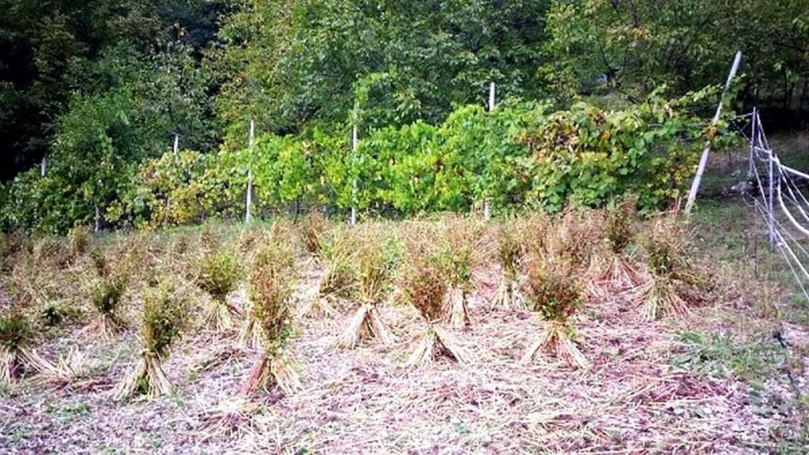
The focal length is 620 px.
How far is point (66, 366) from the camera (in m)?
3.156
